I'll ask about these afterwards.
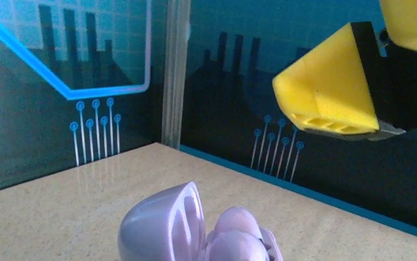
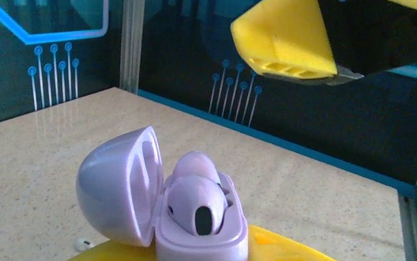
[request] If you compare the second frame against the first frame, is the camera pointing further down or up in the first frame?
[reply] up
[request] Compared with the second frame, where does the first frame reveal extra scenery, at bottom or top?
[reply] top
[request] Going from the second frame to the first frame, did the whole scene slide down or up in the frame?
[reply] down
